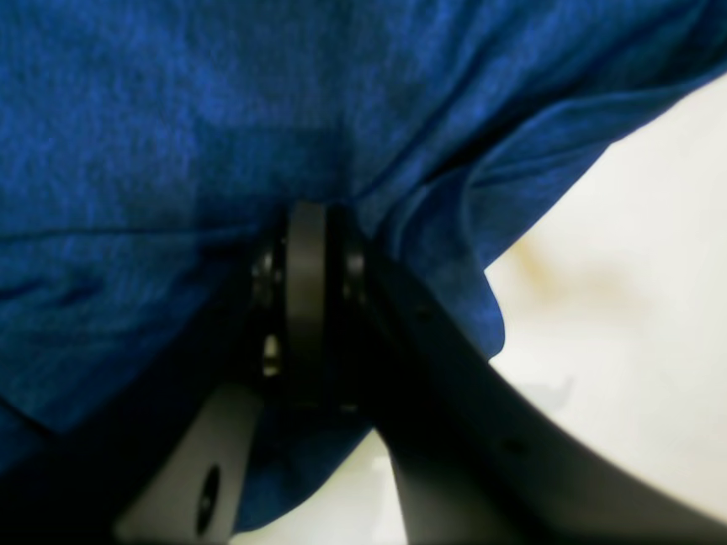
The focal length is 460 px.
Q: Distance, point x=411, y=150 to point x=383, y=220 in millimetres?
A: Measured point to point, point x=411, y=150 and point x=383, y=220 are 18 millimeters apart.
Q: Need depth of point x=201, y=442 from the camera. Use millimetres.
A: The estimated depth of point x=201, y=442 from the camera is 61 millimeters.
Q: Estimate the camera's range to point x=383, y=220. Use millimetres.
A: Point x=383, y=220 lies at roughly 115 millimeters from the camera.
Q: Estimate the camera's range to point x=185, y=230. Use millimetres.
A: Measured from the camera, point x=185, y=230 is 109 millimeters away.
